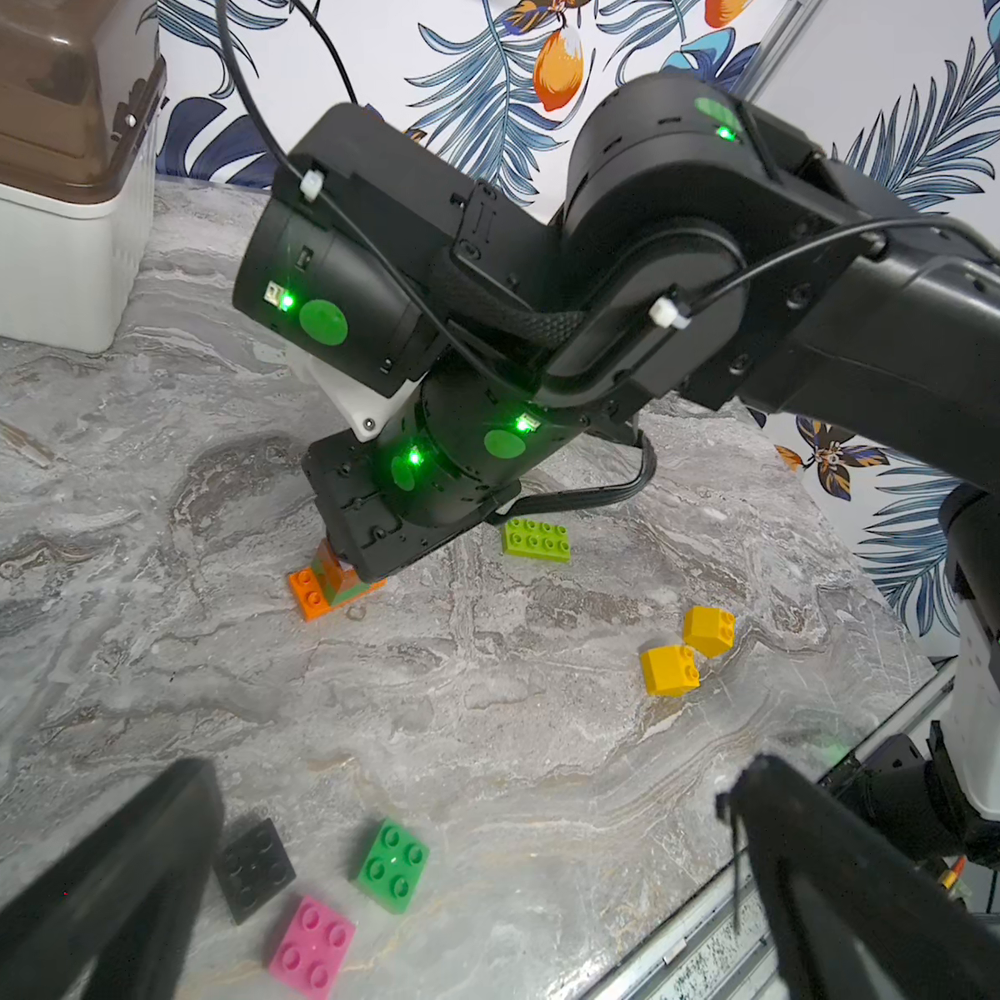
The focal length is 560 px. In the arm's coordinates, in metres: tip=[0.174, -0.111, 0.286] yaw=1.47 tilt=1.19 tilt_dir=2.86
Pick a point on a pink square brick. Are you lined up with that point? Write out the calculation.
Pink square brick: pixel (307, 960)
Where the gripper would land, going straight down: (266, 903)
Gap right in the picture ≈ 0.025 m
Gap up in the picture ≈ -0.022 m
Picture right, in the arm's axes = (cos(yaw), sin(yaw)) = (cos(1.47), sin(1.47)) = (0.101, 0.995)
Picture up, in the arm's axes = (-sin(yaw), cos(yaw)) = (-0.995, 0.101)
Move = gap right × picture right + gap up × picture up = 0.025 × (0.101, 0.995) + (-0.022) × (-0.995, 0.101) = (0.024, 0.023) m
New position = tip + move = (0.174, -0.111) + (0.024, 0.023) = (0.198, -0.088) m
Distance to move = √(0.024² + 0.023²) = 0.033 m
Lined up (within 0.02 m)? 0.033 ≥ 0.02, so no
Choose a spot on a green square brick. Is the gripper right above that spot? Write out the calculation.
Green square brick: pixel (397, 859)
Where the gripper would land, going straight down: (266, 903)
Gap right in the picture ≈ 0.066 m
Gap up in the picture ≈ 0.020 m
Picture right, in the arm's axes = (cos(yaw), sin(yaw)) = (cos(1.47), sin(1.47)) = (0.101, 0.995)
Picture up, in the arm's axes = (-sin(yaw), cos(yaw)) = (-0.995, 0.101)
Move = gap right × picture right + gap up × picture up = 0.066 × (0.101, 0.995) + 0.020 × (-0.995, 0.101) = (-0.013, 0.068) m
New position = tip + move = (0.174, -0.111) + (-0.013, 0.068) = (0.161, -0.043) m
Distance to move = √((-0.013)² + 0.068²) = 0.069 m
Lined up (within 0.02 m)? 0.069 ≥ 0.02, so no
